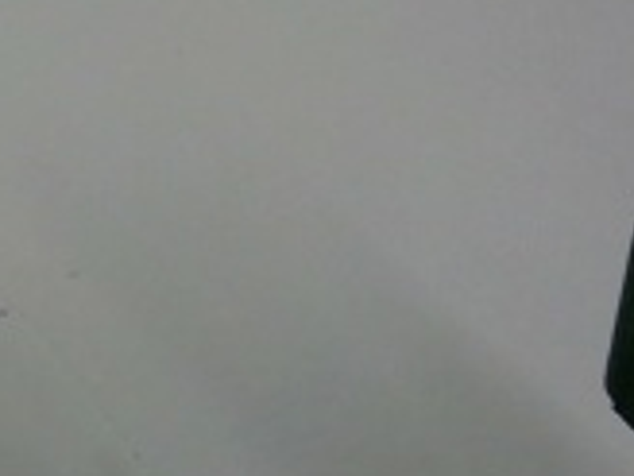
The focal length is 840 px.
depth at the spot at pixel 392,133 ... 22.0 cm
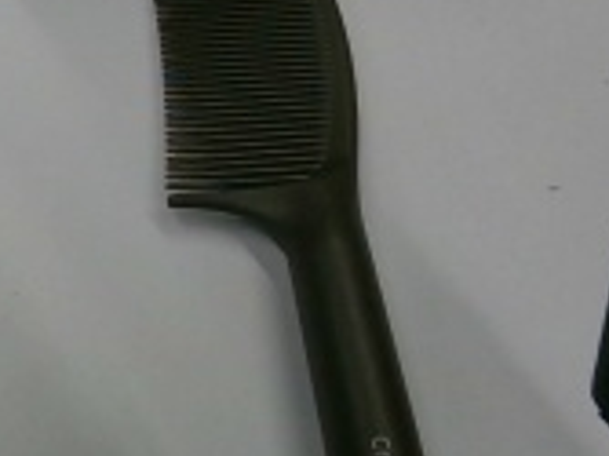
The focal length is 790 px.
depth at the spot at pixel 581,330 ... 20.1 cm
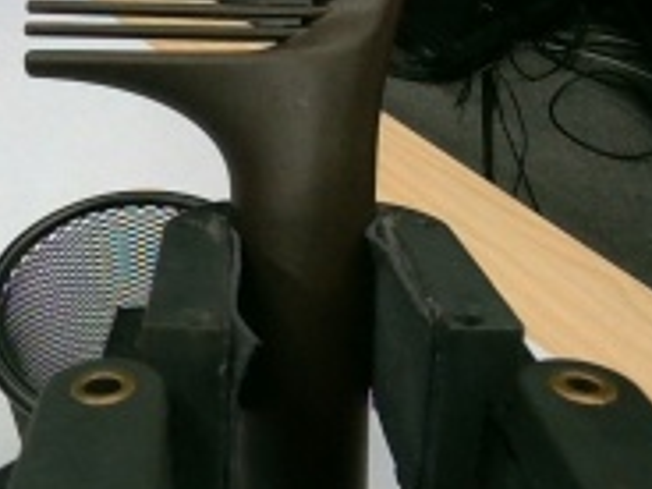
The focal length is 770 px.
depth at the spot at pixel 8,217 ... 36.3 cm
